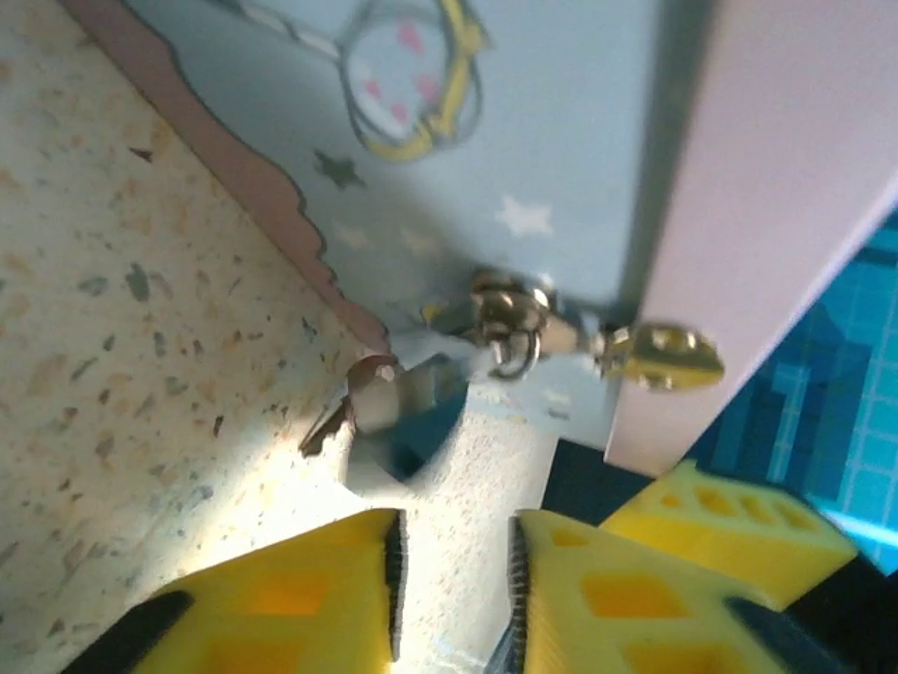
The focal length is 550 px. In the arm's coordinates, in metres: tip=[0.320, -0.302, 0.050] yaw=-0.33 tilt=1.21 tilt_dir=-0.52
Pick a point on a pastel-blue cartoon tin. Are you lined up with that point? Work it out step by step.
Pastel-blue cartoon tin: at (421, 141)
Going straight down, the gripper lands at: (265, 469)
Error right in the image ≈ 0.003 m
Error up in the image ≈ 0.065 m
Image right, in the arm's axes = (cos(yaw), sin(yaw)) = (cos(-0.33), sin(-0.33)) = (0.946, -0.324)
Image up, in the arm's axes = (-sin(yaw), cos(yaw)) = (0.324, 0.946)
Move = error right · image right + error up · image up = 0.003 · (0.946, -0.324) + 0.065 · (0.324, 0.946) = (0.024, 0.061) m
Goal = tip + move = (0.320, -0.302) + (0.024, 0.061) = (0.344, -0.241) m
Length of the move = √(0.024² + 0.061²) = 0.066 m
Lined up (within 0.02 m)? 0.066 ≥ 0.02, so no
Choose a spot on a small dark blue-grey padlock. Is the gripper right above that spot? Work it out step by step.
Small dark blue-grey padlock: at (416, 421)
Going straight down, the gripper lands at: (265, 469)
Error right in the image ≈ 0.018 m
Error up in the image ≈ 0.005 m
Image right, in the arm's axes = (cos(yaw), sin(yaw)) = (cos(-0.33), sin(-0.33)) = (0.946, -0.324)
Image up, in the arm's axes = (-sin(yaw), cos(yaw)) = (0.324, 0.946)
Move = error right · image right + error up · image up = 0.018 · (0.946, -0.324) + 0.005 · (0.324, 0.946) = (0.019, -0.001) m
Goal = tip + move = (0.320, -0.302) + (0.019, -0.001) = (0.339, -0.303) m
Length of the move = √(0.019² + (-0.001)²) = 0.019 m
Lined up (within 0.02 m)? 0.019 < 0.02, so yes
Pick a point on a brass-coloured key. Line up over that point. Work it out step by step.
Brass-coloured key: at (657, 354)
Going straight down, the gripper lands at: (265, 469)
Error right in the image ≈ 0.015 m
Error up in the image ≈ 0.036 m
Image right, in the arm's axes = (cos(yaw), sin(yaw)) = (cos(-0.33), sin(-0.33)) = (0.946, -0.324)
Image up, in the arm's axes = (-sin(yaw), cos(yaw)) = (0.324, 0.946)
Move = error right · image right + error up · image up = 0.015 · (0.946, -0.324) + 0.036 · (0.324, 0.946) = (0.026, 0.029) m
Goal = tip + move = (0.320, -0.302) + (0.026, 0.029) = (0.346, -0.273) m
Length of the move = √(0.026² + 0.029²) = 0.039 m
Lined up before moving (within 0.02 m)? 0.039 ≥ 0.02, so no
